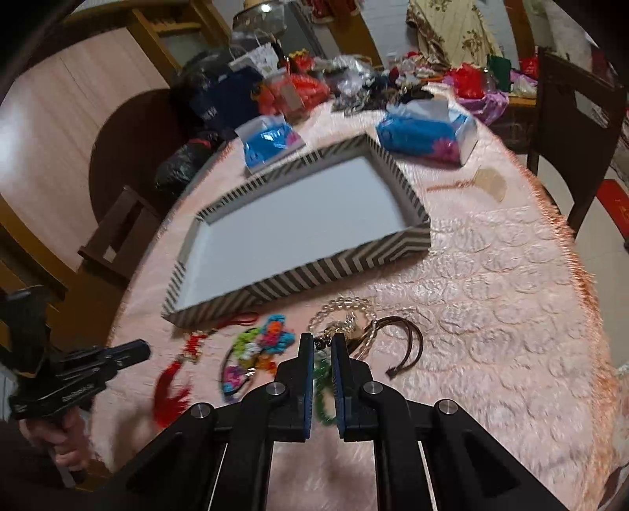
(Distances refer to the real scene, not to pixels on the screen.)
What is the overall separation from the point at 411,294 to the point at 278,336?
122mm

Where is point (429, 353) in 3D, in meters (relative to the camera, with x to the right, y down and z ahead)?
(0.086, 0.056, 0.164)

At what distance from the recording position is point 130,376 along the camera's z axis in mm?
295

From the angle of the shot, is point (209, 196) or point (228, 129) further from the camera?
point (228, 129)

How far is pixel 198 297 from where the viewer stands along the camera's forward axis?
0.31 meters

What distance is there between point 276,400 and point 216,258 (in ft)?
1.04

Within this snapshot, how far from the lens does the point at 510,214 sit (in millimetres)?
190

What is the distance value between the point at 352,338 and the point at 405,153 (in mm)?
281

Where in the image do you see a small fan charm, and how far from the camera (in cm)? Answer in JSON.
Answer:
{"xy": [488, 182], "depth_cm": 22.2}

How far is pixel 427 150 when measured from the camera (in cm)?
27.1

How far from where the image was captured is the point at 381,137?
0.31 metres

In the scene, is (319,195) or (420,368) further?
(319,195)

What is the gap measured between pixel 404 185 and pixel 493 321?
0.16 meters

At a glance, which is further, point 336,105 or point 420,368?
point 336,105

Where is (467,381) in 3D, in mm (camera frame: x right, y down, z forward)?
(109, 74, 139)

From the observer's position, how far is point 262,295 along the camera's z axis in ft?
0.79

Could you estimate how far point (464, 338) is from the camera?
0.16m

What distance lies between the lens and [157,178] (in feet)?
2.55
